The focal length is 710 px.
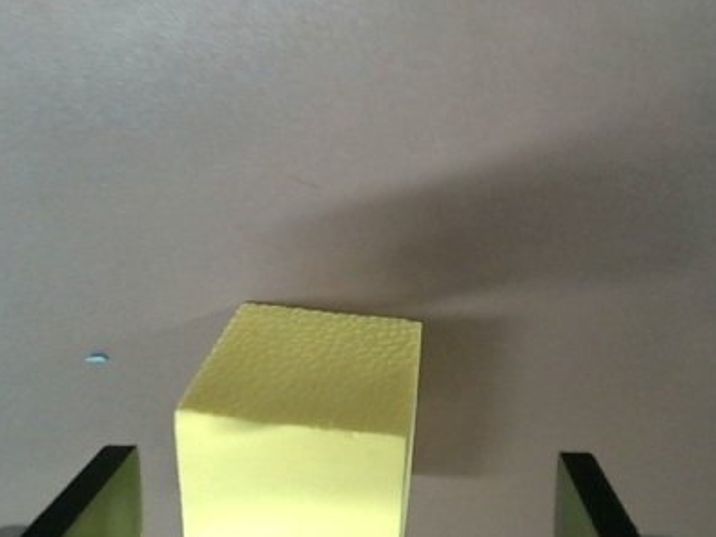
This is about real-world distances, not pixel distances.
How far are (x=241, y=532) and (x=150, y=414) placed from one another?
0.08m

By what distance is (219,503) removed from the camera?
193 mm

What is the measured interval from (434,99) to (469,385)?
0.10m

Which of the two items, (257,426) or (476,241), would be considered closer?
(257,426)

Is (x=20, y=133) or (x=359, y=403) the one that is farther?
(x=20, y=133)

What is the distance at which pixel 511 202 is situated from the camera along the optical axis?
0.684ft

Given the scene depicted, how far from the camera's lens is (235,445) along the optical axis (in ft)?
0.60

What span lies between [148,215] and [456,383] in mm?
114

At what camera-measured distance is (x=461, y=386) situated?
238 mm

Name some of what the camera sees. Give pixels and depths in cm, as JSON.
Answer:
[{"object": "yellow block", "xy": [299, 476], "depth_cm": 18.5}]

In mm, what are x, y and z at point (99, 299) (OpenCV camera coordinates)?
(-87, 10, 243)

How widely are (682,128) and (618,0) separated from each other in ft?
0.13

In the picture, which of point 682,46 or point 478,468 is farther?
point 478,468

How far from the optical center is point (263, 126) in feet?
0.69

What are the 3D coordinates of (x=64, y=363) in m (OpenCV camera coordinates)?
(-0.103, 0.033, 0.256)

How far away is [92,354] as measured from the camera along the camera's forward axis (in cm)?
25.3

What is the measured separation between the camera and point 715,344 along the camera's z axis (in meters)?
0.22

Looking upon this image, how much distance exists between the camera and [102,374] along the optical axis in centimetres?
25.6
